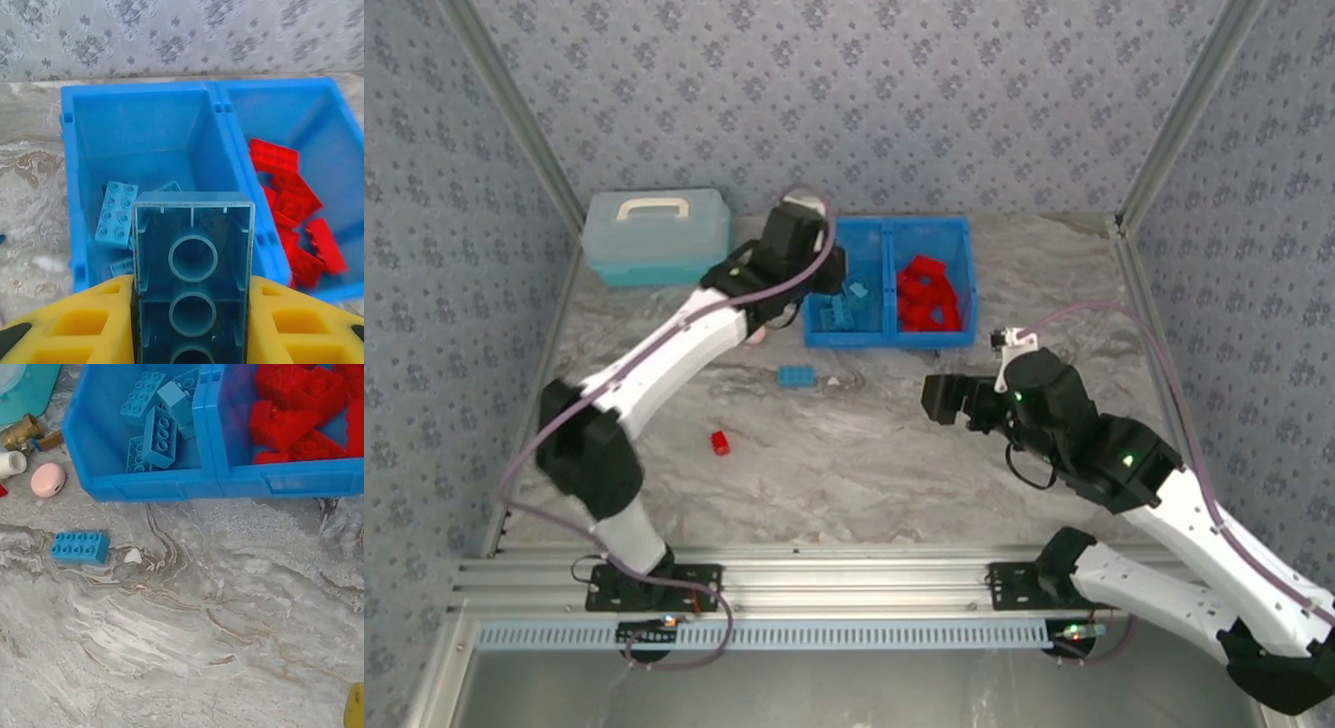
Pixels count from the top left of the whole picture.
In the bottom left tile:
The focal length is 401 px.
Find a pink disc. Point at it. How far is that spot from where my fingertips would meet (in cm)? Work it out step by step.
Where the fingertips would meet: at (150, 705), depth ≈ 9.3 cm
Pink disc: at (49, 479), depth ≈ 51.9 cm
Ahead = object depth − fingertip depth = 51.9 − 9.3 = 42.6 cm
Right of the fingertips ≈ -12.6 cm
Down from the fingertips ≈ -13.3 cm
Total distance = √(ahead² + right² + down²) = √(42.6² + (-12.6)² + (-13.3)²) = 46.4 cm
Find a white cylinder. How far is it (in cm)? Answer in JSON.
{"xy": [7, 464], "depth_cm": 54.5}
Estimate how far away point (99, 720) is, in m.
0.373
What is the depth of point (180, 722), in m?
0.341
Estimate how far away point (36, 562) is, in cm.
49.4
